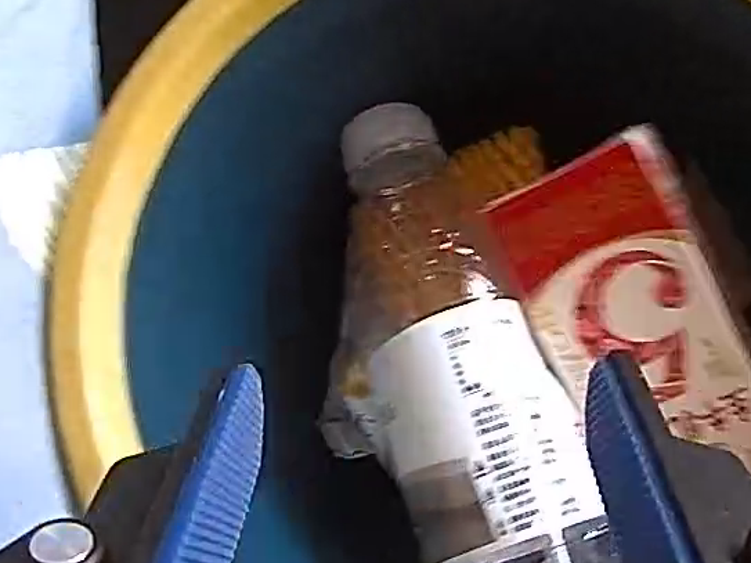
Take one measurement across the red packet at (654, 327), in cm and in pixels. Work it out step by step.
Actual size ≈ 5.1 cm
Edges: (557, 371), (725, 296)
Apparent size = √((725 − 557)² + (371 − 296)²) = 184 px
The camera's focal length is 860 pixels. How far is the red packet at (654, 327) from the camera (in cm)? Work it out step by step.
Distance from the camera = focal length × actual size ÷ apparent size = 860 × 5.1 ÷ 184 = 23.8 cm
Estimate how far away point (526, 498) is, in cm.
21.2
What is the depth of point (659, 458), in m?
0.091
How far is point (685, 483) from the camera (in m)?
0.086
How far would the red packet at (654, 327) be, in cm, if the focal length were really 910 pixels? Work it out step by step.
Distance from the camera = focal length × actual size ÷ apparent size = 910 × 5.1 ÷ 184 = 25.2 cm
